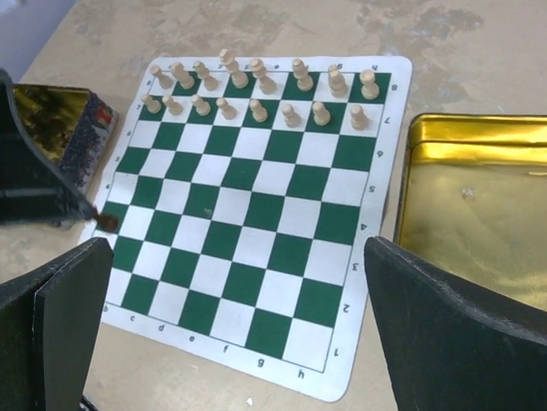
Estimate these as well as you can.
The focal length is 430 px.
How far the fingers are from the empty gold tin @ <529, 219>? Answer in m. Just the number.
0.299
